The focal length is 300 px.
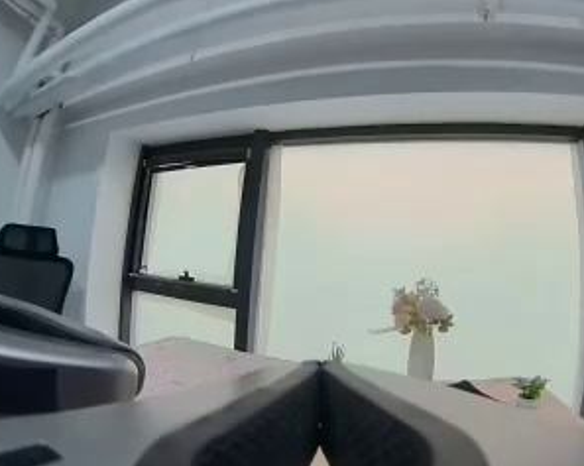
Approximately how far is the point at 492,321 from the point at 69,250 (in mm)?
2441

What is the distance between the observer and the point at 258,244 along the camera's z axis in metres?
1.557

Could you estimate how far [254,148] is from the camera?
5.265ft

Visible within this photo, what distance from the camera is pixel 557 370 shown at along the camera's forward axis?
983 millimetres

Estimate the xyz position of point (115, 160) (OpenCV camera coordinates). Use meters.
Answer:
(-1.156, -0.459, 1.774)

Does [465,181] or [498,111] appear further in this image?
[465,181]

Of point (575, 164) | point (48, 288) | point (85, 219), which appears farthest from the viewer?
point (85, 219)

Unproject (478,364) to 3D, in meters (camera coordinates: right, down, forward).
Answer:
(0.831, 0.611, 1.137)

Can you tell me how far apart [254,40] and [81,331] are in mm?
1309

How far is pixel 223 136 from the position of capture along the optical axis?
172.8cm

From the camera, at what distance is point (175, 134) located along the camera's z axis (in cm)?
174.2

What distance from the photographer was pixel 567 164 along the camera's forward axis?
3.486 ft

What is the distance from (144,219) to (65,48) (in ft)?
3.689

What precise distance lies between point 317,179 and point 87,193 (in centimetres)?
147.7

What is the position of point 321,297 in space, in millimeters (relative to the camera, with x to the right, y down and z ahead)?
(145, 326, 1464)

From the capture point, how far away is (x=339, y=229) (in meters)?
1.466

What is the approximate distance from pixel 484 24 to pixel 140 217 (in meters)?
2.167

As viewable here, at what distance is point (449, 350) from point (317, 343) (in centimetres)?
63.4

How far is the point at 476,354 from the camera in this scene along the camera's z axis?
1.146m

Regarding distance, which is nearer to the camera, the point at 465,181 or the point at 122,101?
the point at 465,181

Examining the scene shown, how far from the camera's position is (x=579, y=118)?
0.929 metres

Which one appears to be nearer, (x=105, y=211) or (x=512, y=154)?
(x=512, y=154)

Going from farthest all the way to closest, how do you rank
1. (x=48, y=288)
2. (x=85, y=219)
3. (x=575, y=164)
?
(x=85, y=219)
(x=48, y=288)
(x=575, y=164)
